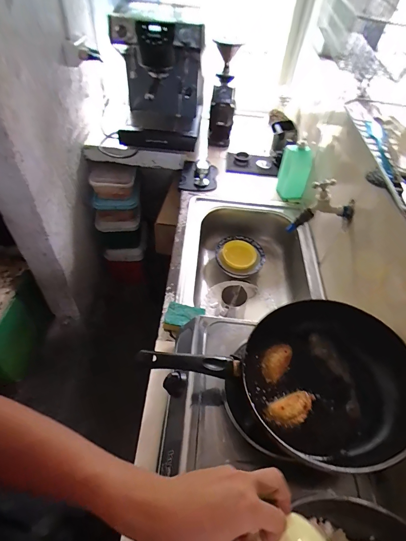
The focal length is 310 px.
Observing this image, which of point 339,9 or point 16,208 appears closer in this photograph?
point 339,9

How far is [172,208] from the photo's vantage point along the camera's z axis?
1306 millimetres

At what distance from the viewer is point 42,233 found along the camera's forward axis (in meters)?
1.118

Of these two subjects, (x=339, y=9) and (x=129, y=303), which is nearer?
(x=339, y=9)

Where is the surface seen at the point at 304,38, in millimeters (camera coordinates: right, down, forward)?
(421, -963, 1280)

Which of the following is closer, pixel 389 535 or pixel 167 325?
pixel 389 535

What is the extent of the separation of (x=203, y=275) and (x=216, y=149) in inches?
24.58

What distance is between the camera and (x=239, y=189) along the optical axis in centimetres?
120.2

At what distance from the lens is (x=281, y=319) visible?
0.582 meters

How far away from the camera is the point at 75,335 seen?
1560mm

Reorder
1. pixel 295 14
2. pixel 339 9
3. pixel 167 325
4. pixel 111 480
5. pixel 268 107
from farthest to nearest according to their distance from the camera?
pixel 268 107 → pixel 295 14 → pixel 339 9 → pixel 167 325 → pixel 111 480

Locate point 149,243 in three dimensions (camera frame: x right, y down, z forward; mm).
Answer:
(-277, -140, 1603)

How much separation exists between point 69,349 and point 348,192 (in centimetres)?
140.6

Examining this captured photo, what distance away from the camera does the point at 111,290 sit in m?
1.628

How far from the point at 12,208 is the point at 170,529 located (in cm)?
106.8

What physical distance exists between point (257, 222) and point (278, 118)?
596 mm

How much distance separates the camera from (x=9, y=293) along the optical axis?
1.216 metres

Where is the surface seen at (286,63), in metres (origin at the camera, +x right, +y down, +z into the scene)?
(0.369, -0.921, 1.369)

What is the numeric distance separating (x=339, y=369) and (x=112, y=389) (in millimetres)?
1193

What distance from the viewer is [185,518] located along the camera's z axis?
26.4cm

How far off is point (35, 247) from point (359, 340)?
115.6 cm

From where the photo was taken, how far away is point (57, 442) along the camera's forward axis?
0.973 feet

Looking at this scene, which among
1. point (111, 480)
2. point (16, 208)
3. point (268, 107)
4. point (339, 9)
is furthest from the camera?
point (268, 107)
